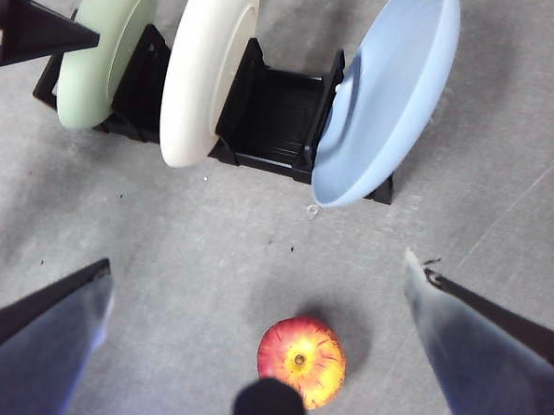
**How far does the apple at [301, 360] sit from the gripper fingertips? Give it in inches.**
About 8.7 in

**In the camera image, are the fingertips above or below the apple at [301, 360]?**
Above

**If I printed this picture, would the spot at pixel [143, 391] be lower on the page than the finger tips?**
Yes

